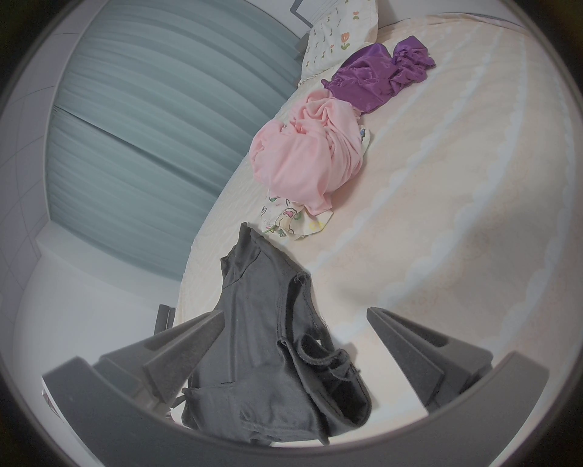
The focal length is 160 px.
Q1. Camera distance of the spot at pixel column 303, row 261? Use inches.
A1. The camera is separated from the spot at pixel column 303, row 261 by 7.9 inches.

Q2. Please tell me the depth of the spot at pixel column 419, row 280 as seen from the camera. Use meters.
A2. The spot at pixel column 419, row 280 is at a depth of 0.097 meters.

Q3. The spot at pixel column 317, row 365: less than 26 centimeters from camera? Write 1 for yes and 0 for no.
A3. 1

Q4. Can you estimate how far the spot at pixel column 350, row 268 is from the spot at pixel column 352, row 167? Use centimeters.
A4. Going straight from the spot at pixel column 352, row 167 to the spot at pixel column 350, row 268 covers 11.5 centimeters.

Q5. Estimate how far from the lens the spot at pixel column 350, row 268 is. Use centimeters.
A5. In camera coordinates, the spot at pixel column 350, row 268 has a depth of 14.8 centimeters.

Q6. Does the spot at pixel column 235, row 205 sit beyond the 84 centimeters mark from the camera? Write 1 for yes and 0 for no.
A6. 0

